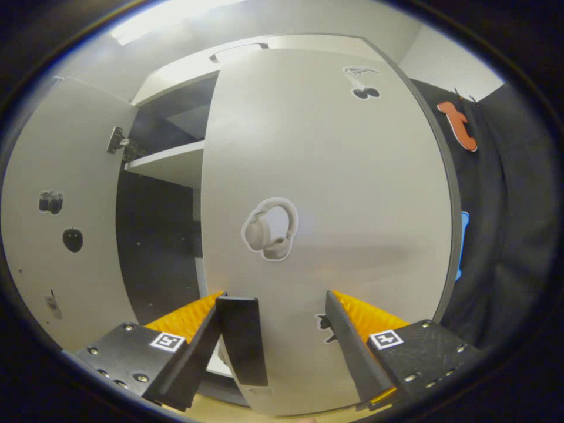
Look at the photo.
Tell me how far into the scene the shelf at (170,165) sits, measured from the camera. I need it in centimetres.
The distance between the lens and the shelf at (170,165) is 28.2cm.
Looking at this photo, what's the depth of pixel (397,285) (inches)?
Pixel (397,285) is at a depth of 5.5in.
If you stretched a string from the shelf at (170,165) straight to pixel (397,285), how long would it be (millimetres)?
Going straight from the shelf at (170,165) to pixel (397,285) covers 375mm.
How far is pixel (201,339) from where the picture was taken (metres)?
From the viewpoint of this photo, pixel (201,339) is 0.074m away.
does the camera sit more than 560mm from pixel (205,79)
Nope.
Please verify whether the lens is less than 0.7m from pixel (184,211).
Yep.
